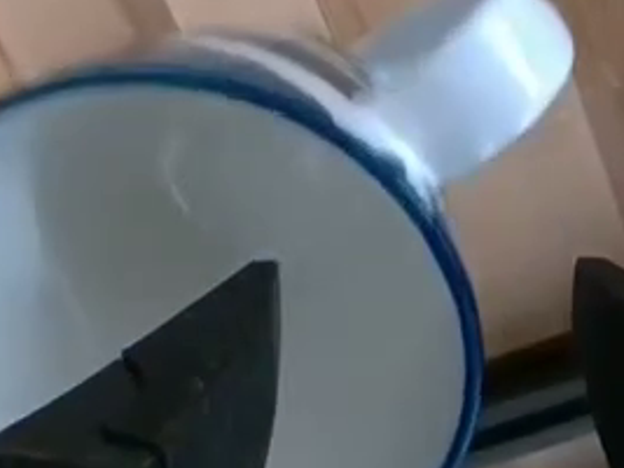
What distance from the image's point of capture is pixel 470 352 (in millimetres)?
100

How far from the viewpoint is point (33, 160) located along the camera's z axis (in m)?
0.11

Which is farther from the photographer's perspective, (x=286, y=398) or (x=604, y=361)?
(x=286, y=398)

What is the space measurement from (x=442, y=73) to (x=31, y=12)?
13.6cm

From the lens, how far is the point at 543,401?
0.683ft

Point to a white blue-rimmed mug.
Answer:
(150, 303)

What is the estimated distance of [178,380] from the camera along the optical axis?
0.07 meters

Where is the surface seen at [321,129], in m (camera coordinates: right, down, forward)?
(0.001, -0.012, 0.090)

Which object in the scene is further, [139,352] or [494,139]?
[494,139]

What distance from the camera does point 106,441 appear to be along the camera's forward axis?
2.41 inches

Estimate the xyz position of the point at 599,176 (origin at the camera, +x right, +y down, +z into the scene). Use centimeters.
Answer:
(7.6, -1.5, 19.6)

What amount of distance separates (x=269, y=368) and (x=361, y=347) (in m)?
0.02

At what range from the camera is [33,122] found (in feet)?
0.32

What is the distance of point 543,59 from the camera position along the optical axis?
99mm

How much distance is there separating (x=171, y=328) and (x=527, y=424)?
15.4 centimetres

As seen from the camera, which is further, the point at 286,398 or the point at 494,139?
the point at 286,398

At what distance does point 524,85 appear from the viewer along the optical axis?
98mm
